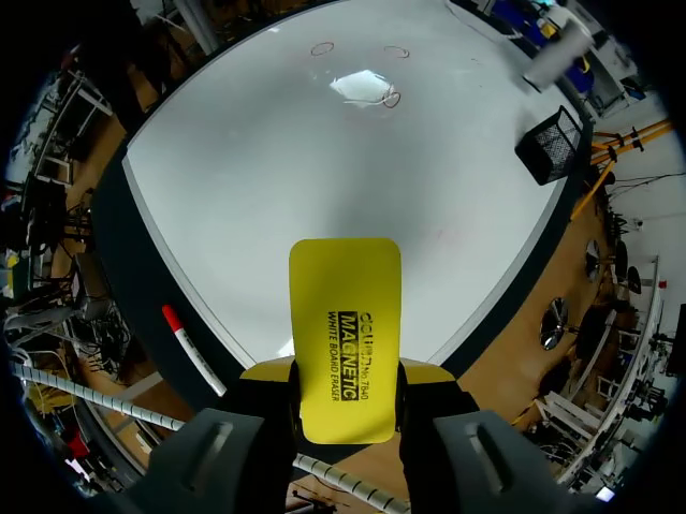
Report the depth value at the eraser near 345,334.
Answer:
3.4 inches
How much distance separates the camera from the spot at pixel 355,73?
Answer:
9.3 inches
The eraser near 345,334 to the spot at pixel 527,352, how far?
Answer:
13.2 inches
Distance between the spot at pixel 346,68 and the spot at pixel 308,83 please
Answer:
2.3 inches
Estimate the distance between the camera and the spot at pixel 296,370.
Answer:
3.4 inches
